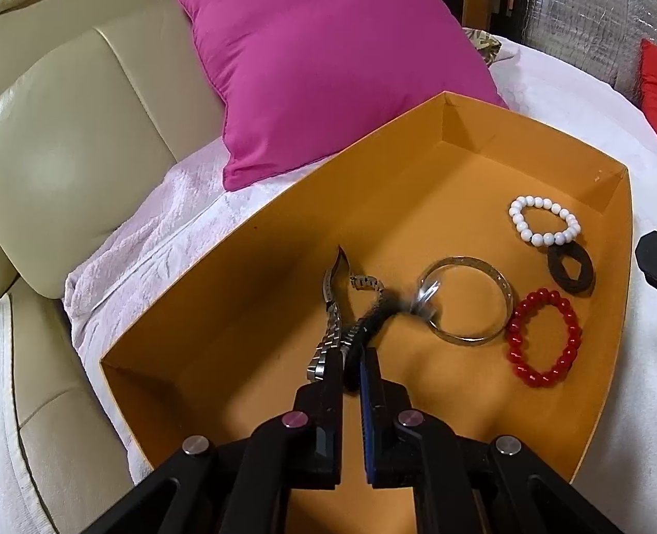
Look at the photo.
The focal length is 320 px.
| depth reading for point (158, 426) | 13.2 centimetres |
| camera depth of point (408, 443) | 7.1 centimetres |
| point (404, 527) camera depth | 11.3 centimetres |
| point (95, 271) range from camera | 24.7 centimetres |
